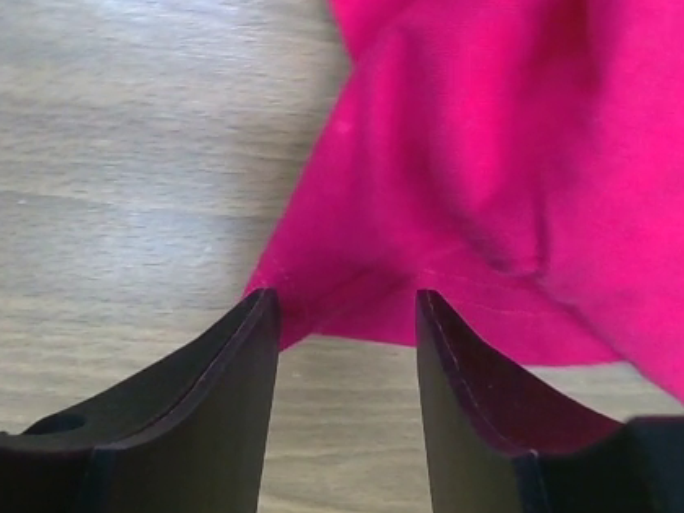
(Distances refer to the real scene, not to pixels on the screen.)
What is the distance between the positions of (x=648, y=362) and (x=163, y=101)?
5.57 inches

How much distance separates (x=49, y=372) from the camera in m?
0.177

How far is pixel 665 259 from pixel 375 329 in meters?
0.075

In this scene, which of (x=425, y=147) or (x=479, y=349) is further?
(x=425, y=147)

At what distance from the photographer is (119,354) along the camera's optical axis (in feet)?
0.576

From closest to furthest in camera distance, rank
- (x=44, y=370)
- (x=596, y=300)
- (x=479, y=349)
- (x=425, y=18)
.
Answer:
(x=479, y=349)
(x=425, y=18)
(x=596, y=300)
(x=44, y=370)

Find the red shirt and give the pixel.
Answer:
(629, 121)

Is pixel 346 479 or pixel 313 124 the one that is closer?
pixel 313 124

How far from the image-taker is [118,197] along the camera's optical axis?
159mm

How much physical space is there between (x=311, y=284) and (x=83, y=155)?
64mm

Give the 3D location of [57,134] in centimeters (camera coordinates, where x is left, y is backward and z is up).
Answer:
(6.8, -15.3, 2.9)

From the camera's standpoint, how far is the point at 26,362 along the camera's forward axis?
17.6 cm

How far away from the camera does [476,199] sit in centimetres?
13.3

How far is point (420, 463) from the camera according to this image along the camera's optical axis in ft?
0.623

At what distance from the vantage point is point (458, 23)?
4.93 inches

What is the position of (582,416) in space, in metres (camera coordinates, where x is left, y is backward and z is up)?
(-0.029, -0.078, -0.020)

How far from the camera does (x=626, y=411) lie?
18.4 cm

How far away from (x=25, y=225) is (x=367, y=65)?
94 mm
